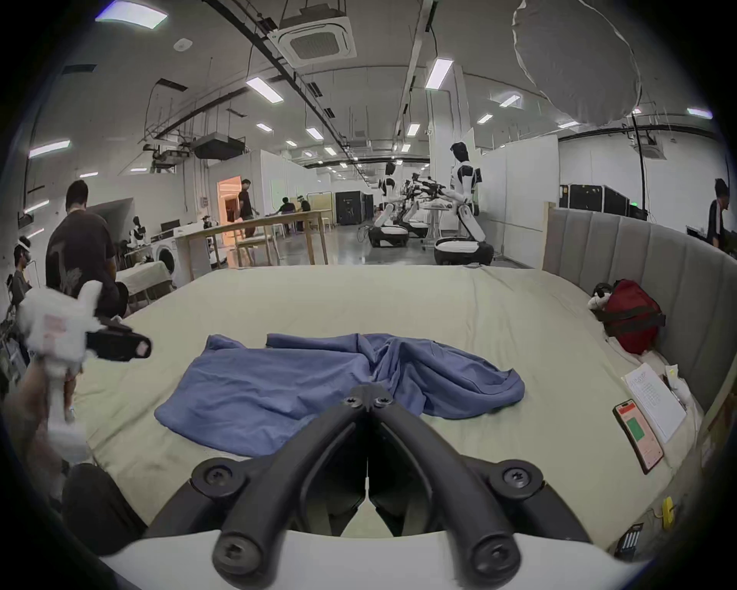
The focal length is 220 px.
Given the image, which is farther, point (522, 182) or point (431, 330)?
point (522, 182)

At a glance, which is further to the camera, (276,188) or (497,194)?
(276,188)

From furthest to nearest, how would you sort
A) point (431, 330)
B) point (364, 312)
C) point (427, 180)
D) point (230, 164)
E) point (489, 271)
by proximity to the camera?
point (230, 164)
point (427, 180)
point (489, 271)
point (364, 312)
point (431, 330)

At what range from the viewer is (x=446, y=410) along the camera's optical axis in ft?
0.889

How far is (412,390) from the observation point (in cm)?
28.7

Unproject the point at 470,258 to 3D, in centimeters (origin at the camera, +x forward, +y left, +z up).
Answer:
(224.7, -113.9, 40.9)

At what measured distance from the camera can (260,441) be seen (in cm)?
22.8

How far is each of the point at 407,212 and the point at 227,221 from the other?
20.443 ft

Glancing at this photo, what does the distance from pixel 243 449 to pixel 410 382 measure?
0.835 ft

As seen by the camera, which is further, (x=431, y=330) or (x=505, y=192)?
(x=505, y=192)

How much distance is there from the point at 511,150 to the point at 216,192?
8.358 m

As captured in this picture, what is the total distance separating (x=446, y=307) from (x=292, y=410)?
1.600 feet

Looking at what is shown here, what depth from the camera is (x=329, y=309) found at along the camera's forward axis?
24.52 inches

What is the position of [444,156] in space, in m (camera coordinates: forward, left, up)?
(4.746, -1.986, 3.648)

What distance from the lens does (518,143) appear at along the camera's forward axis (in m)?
1.992

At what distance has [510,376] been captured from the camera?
30.4 centimetres

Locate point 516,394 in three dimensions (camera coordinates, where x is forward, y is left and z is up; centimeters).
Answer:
(27.0, -23.3, -15.7)

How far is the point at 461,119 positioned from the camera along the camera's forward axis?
4.201 m

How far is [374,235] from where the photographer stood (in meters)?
3.706

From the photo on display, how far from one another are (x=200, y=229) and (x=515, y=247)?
420.3 cm

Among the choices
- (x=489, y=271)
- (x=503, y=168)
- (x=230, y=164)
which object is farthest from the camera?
(x=230, y=164)

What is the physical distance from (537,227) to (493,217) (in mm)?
993

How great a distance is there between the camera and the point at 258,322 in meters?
0.552
